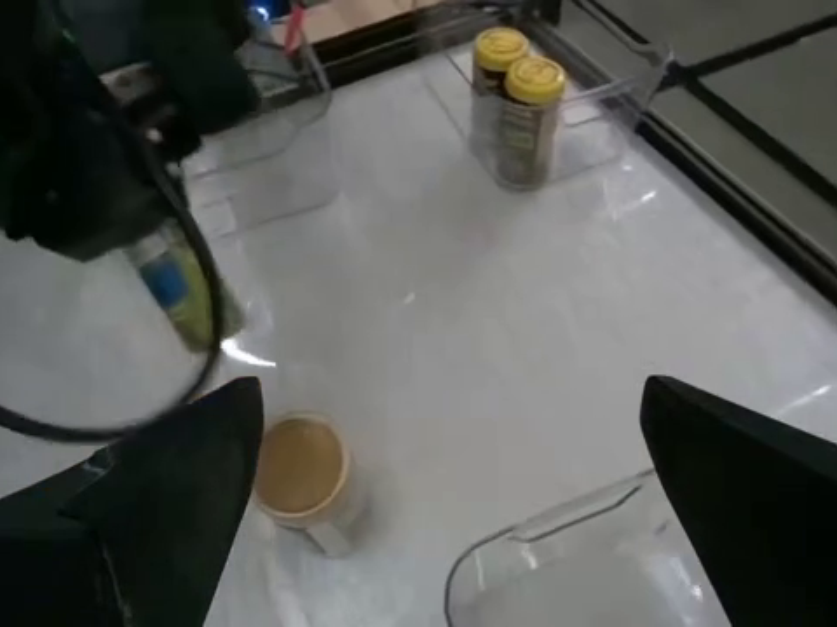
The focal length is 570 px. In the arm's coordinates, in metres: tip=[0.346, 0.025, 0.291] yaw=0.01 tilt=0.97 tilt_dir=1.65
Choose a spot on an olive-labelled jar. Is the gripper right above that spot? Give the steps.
Olive-labelled jar: at (537, 75)
Where the gripper would land: (478, 611)
Error right in the picture ≈ 0.077 m
Error up in the picture ≈ 0.383 m
Picture right, in the arm's axes = (cos(yaw), sin(yaw)) = (cos(0.01), sin(0.01)) = (1.000, 0.010)
Picture up, in the arm's axes = (-sin(yaw), cos(yaw)) = (-0.010, 1.000)
Move = error right × picture right + error up × picture up = 0.077 × (1.000, 0.010) + 0.383 × (-0.010, 1.000) = (0.073, 0.384) m
Goal = tip + move = (0.346, 0.025) + (0.073, 0.384) = (0.419, 0.409) m
Distance to move = √(0.073² + 0.384²) = 0.391 m
Lined up (within 0.02 m)? 0.391 ≥ 0.02, so no
